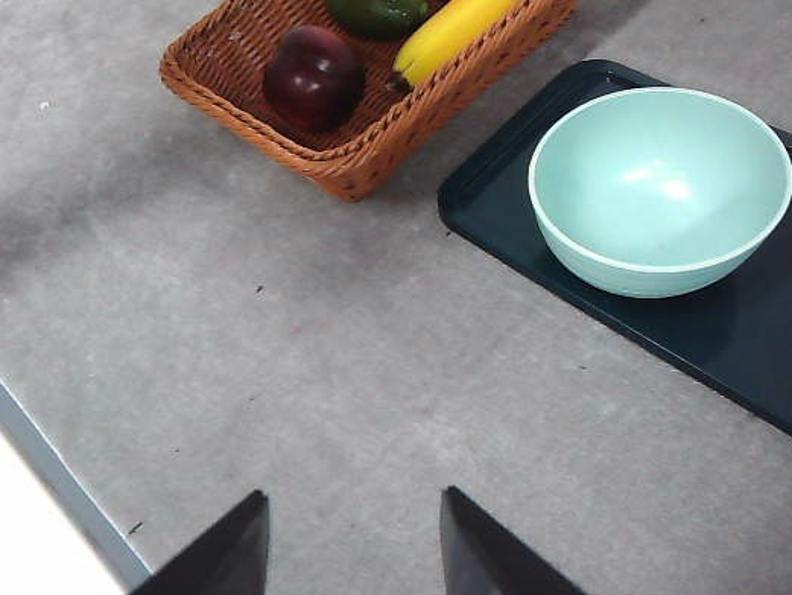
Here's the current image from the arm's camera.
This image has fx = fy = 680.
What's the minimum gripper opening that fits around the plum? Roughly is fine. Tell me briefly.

63 millimeters or so.

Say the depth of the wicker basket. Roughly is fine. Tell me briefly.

Its depth is about 381 millimeters.

